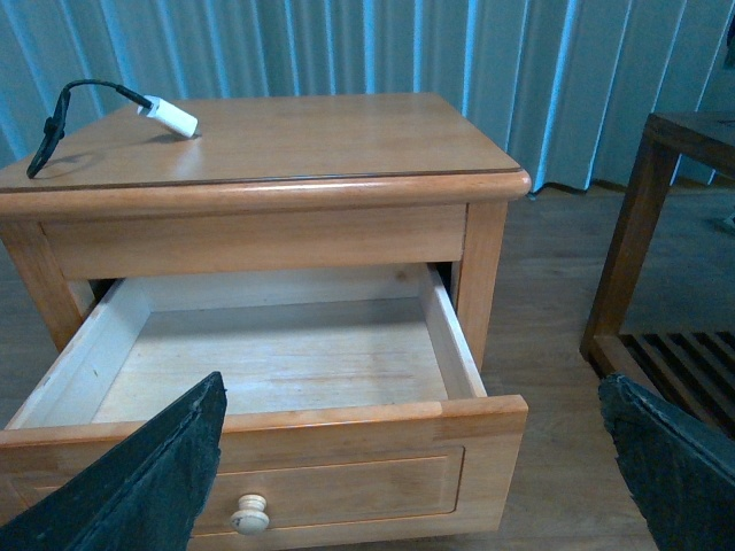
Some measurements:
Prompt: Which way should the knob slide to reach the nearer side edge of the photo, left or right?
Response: left

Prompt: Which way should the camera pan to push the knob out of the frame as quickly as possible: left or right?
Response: right

